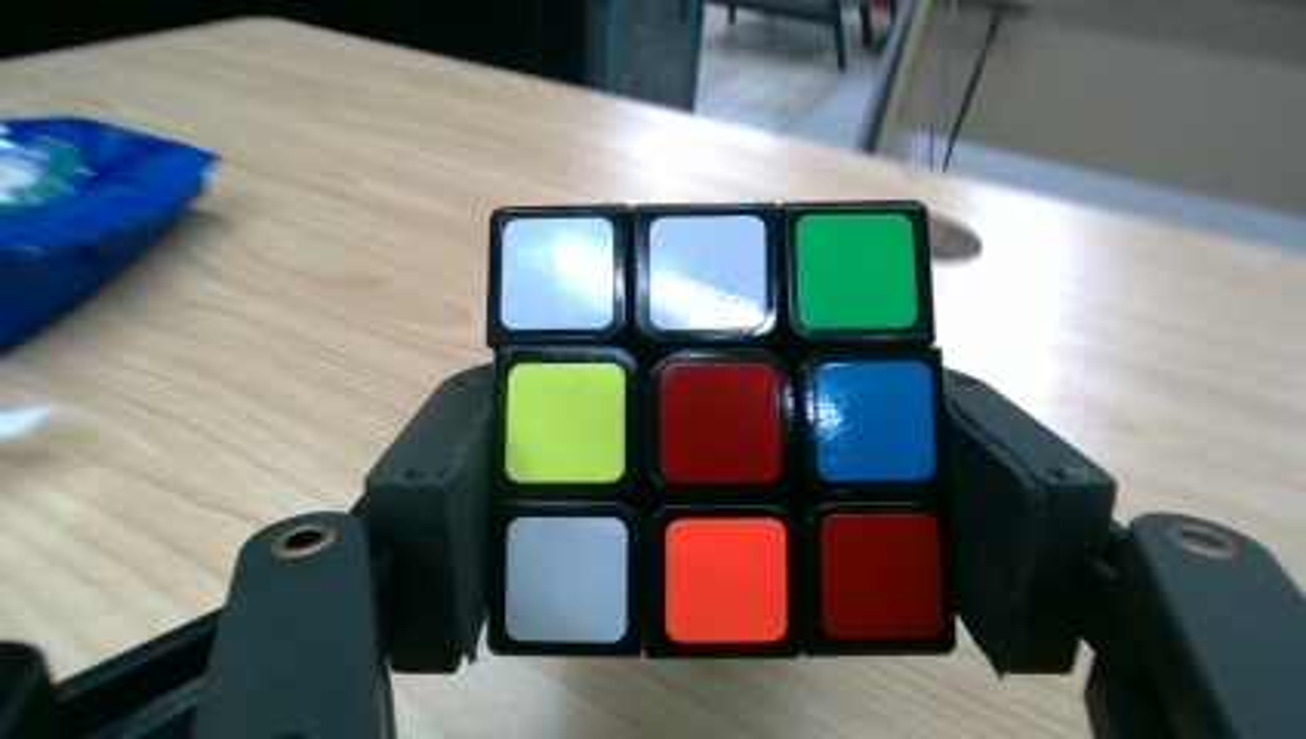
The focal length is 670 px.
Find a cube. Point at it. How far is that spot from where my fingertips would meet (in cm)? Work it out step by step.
Where the fingertips would meet: at (703, 408), depth ≈ 11.2 cm
Cube: at (716, 423), depth ≈ 8.4 cm
Forward = object depth − fingertip depth = 8.4 − 11.2 = -2.8 cm
Right of the fingertips ≈ -0.1 cm
Down from the fingertips ≈ 0.0 cm
Total distance = √(forward² + right² + down²) = √((-2.8)² + (-0.1)² + 0.0²) = 2.8 cm
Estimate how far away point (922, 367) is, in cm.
8.4
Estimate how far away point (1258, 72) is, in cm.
111.5
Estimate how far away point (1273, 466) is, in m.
0.20
